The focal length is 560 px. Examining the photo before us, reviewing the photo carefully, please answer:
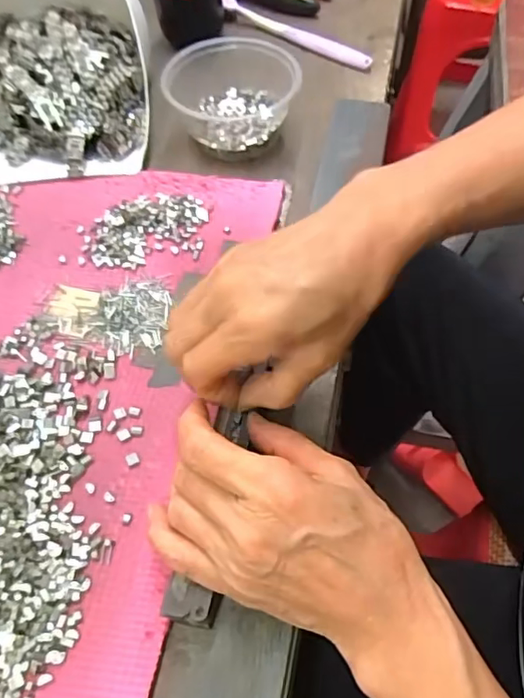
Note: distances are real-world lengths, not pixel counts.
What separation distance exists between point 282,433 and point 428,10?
114.7 cm

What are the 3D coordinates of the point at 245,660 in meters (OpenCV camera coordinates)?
(-0.008, 0.153, 0.271)

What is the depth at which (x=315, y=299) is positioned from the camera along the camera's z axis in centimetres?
24.7

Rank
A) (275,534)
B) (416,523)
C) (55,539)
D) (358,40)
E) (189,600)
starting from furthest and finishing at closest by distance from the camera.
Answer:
(416,523), (358,40), (55,539), (189,600), (275,534)

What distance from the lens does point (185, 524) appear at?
261 mm

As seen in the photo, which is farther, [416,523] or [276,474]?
[416,523]

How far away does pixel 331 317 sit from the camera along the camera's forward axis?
25.4 cm

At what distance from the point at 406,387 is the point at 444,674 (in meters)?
0.374

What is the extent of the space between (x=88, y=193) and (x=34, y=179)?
47 millimetres

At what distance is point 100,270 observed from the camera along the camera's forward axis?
1.302ft

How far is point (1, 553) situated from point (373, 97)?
45.7cm

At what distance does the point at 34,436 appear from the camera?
0.326 metres

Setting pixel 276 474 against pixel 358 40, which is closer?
pixel 276 474

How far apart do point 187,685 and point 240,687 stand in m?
0.025

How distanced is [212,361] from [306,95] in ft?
1.103

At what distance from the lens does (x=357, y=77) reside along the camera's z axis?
0.524 metres

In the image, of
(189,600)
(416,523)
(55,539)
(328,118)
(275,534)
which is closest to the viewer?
(275,534)

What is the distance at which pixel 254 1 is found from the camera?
0.580 meters

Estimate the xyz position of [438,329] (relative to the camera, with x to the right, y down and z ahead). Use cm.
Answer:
(18.6, -2.0, 57.9)

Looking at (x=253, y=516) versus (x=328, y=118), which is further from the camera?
(x=328, y=118)

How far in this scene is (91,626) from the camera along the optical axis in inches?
10.76

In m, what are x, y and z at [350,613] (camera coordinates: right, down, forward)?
(0.038, 0.113, 0.235)

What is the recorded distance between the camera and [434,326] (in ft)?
1.904
